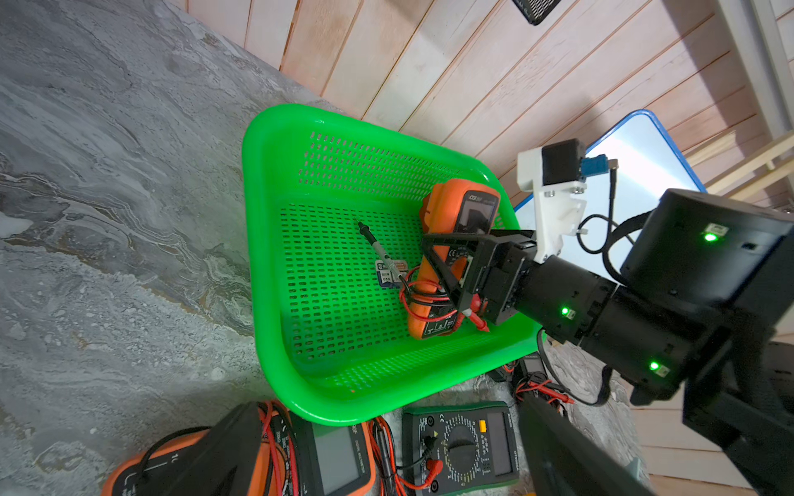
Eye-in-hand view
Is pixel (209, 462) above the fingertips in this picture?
no
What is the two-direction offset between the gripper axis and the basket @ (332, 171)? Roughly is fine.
left by 7 cm / up by 2 cm
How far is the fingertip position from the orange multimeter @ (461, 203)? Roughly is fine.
24 cm
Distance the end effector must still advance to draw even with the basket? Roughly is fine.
27 cm
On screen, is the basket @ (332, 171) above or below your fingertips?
above
